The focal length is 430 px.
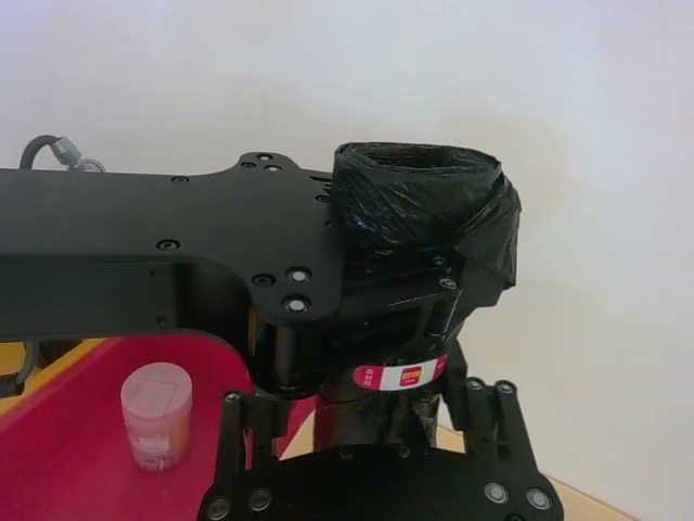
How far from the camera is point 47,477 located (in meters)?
0.322

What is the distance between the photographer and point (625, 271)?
24.3 centimetres

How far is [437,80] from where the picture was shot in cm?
23.3

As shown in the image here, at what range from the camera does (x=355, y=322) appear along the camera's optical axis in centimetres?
9.6

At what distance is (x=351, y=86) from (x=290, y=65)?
42 mm

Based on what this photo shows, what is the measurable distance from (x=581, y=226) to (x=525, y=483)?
0.179 m

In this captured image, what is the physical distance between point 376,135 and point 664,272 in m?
0.181

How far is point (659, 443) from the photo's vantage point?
0.287 meters

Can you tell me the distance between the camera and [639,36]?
18.8 centimetres

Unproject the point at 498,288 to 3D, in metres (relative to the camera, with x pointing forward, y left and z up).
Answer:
(0.117, -0.041, -0.008)

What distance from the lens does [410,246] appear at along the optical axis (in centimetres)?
10.9

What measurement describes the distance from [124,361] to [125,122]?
0.204 meters

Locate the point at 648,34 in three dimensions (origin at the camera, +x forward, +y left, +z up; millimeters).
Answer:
(187, -133, 100)

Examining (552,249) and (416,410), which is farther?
(552,249)

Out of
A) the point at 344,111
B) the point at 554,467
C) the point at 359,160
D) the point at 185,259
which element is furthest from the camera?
the point at 554,467

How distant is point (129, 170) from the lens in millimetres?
358

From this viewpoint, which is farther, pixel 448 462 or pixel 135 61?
pixel 135 61

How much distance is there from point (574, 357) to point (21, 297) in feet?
0.975

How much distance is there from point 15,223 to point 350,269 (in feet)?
0.243

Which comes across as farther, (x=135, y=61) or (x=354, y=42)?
(x=135, y=61)

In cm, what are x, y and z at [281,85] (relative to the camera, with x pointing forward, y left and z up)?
(27.1, 4.3, 11.2)

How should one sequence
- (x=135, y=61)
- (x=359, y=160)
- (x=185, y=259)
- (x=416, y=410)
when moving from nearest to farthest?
(x=185, y=259) < (x=359, y=160) < (x=416, y=410) < (x=135, y=61)

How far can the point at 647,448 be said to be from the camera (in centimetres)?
29.2
